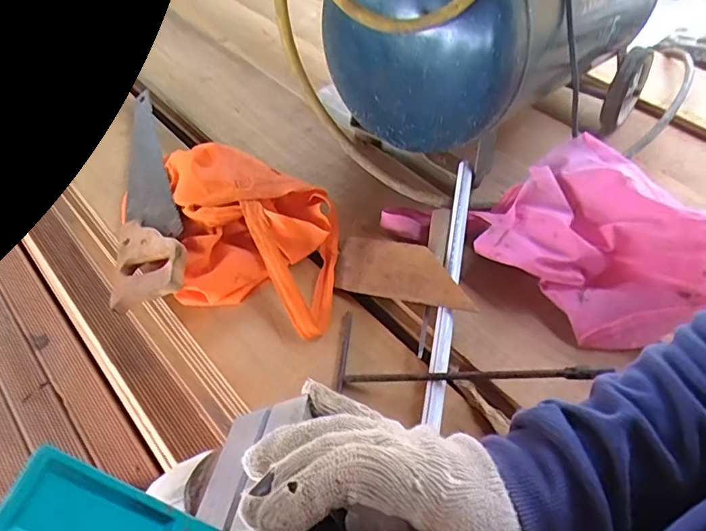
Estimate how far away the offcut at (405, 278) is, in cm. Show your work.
Edges: (334, 281), (474, 303)
Physical size ~ 18.1 cm
Size in pixels = sqrt((474 - 334)**2 + (303 - 281)**2) = 142 px
Focal length ~ 530 px
Depth = focal length * physical size / size in pixels = 530 * 18.1 / 142 = 67.6 cm
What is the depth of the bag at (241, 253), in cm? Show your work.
Edges: (168, 155), (319, 336)
Physical size ~ 31.8 cm
Size in pixels = sqrt((319 - 168)**2 + (336 - 155)**2) = 236 px
Depth = focal length * physical size / size in pixels = 530 * 31.8 / 236 = 71.4 cm
